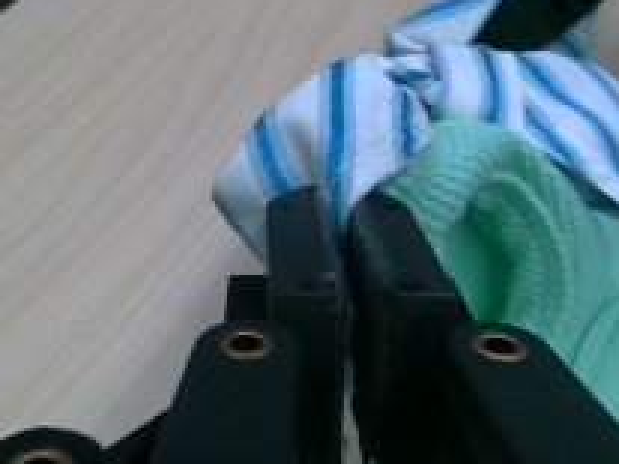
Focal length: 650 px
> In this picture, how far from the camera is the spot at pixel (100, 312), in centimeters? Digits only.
22.7
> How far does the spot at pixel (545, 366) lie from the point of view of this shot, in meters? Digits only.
0.068
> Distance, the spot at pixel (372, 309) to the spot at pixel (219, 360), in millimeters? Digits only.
20
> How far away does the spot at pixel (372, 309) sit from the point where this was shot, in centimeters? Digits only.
7.8
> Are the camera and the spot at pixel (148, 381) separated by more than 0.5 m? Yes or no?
No
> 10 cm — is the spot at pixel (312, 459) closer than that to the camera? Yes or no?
Yes
